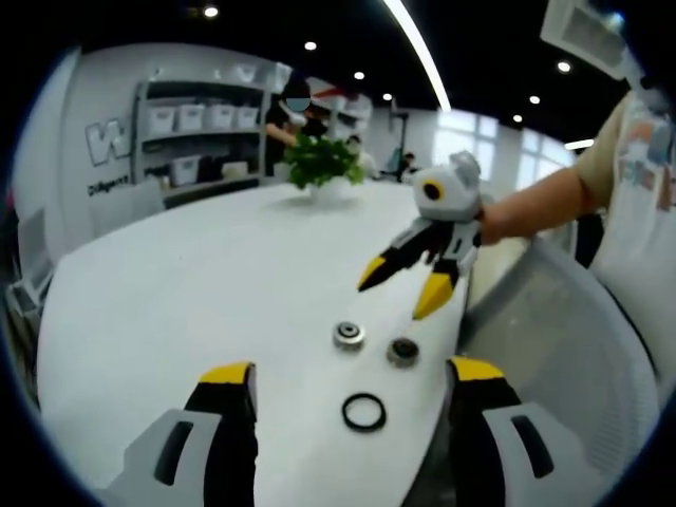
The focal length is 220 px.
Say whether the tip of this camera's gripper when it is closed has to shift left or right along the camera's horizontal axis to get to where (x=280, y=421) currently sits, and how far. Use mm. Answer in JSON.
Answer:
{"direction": "left", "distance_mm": 71}

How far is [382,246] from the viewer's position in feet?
1.920

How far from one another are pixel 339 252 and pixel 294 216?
330 mm

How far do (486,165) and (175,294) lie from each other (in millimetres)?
5329

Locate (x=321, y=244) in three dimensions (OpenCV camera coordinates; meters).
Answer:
(-0.065, -0.039, 0.571)

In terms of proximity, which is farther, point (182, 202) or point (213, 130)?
point (182, 202)

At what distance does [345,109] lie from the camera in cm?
346.0

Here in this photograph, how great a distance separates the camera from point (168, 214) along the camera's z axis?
757mm

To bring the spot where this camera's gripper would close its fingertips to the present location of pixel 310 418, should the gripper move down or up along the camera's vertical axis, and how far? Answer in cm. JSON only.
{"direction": "down", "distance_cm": 10.3}

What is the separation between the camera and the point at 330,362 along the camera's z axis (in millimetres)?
256

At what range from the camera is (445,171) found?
0.216 m

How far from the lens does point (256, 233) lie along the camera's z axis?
60.1 cm

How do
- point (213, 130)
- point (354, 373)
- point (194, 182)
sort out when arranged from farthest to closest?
point (194, 182)
point (213, 130)
point (354, 373)

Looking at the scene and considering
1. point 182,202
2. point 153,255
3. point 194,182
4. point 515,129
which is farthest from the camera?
point 515,129

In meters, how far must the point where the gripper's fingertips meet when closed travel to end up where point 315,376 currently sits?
0.148

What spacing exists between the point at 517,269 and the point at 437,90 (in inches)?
179.75

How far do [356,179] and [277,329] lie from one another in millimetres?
750

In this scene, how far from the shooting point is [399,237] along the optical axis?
284 millimetres

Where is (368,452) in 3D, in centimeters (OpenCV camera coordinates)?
(2.0, 18.3, 15.5)

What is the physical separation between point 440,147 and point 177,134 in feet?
15.795

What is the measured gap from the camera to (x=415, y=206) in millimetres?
1100

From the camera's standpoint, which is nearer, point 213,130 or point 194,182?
point 213,130

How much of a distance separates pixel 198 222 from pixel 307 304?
60.1 centimetres

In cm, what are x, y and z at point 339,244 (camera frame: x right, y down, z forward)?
(-1.9, -4.0, 58.0)

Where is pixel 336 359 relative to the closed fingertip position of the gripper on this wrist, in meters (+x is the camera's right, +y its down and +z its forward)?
(-0.017, 0.066, 0.146)

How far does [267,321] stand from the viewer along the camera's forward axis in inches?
12.11

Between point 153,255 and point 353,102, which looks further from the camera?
point 353,102
